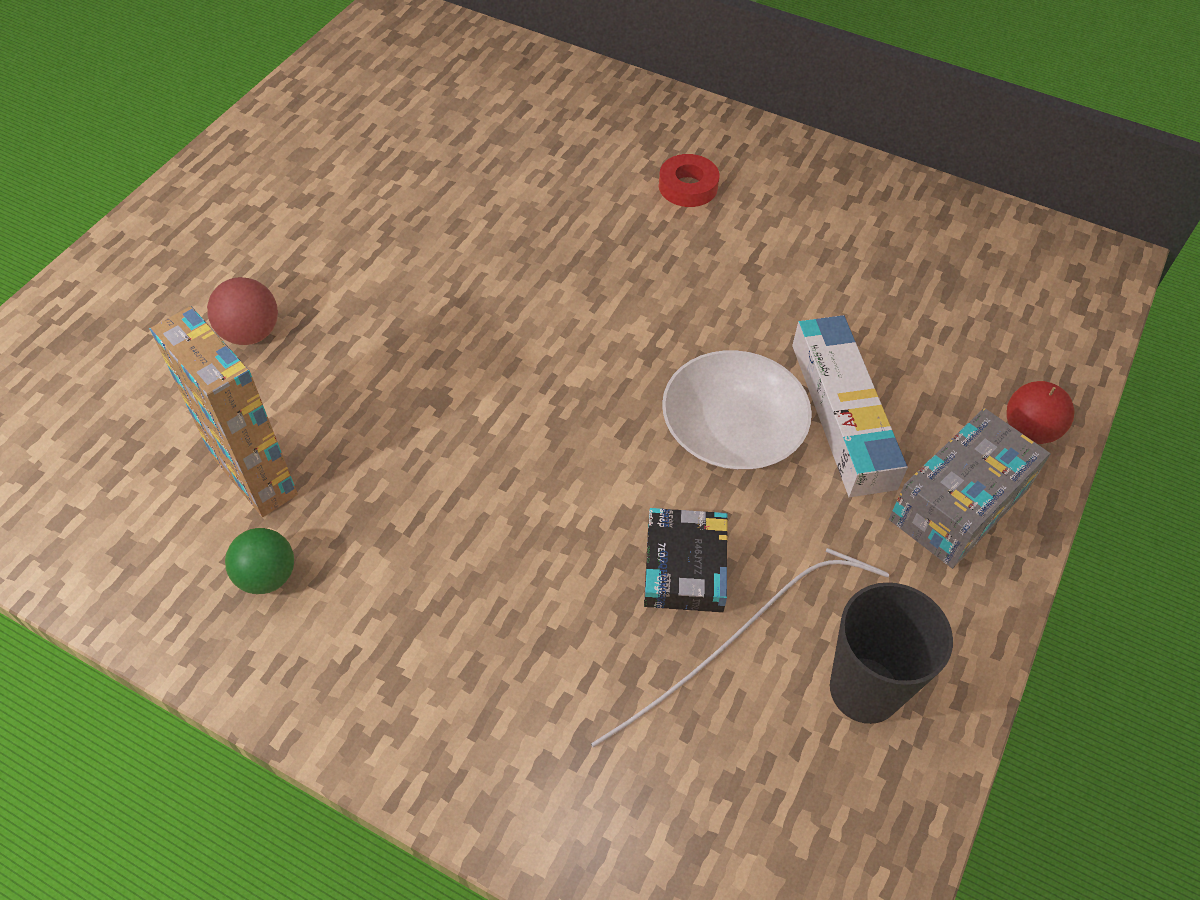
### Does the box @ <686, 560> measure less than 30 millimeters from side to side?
nope

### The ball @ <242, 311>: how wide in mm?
65 millimeters

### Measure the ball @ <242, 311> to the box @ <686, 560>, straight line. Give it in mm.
494 millimeters

